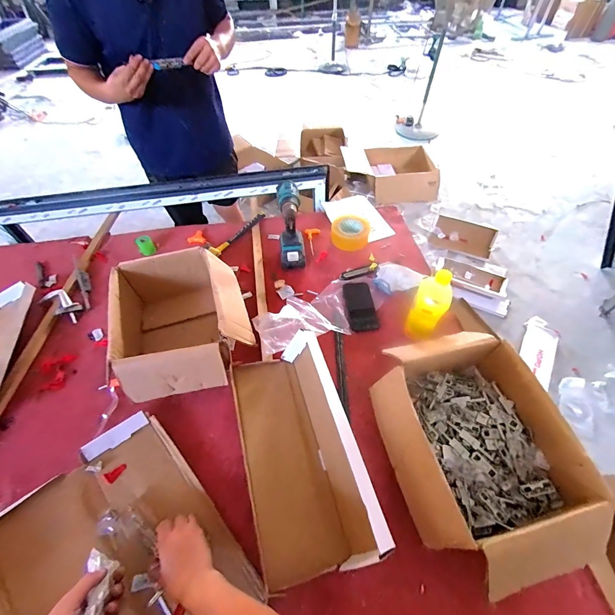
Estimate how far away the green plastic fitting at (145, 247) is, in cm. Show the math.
Opposite edges: (142, 235), (150, 256)
Actual size across the view ≈ 7.4 cm
Size in pixels = sqrt((150 - 142)^2 + (256 - 235)^2) = 22 px
Focal length ≈ 300 px
Depth = focal length * actual size / size in pixels = 300 * 7.4 / 22 = 100.9 cm
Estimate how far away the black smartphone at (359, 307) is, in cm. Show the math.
Opposite edges: (353, 282), (365, 332)
Actual size across the view ≈ 14.4 cm
Size in pixels = sqrt((365 - 353)^2 + (332 - 282)^2) = 51 px
Depth = focal length * actual size / size in pixels = 300 * 14.4 / 51 = 84.7 cm
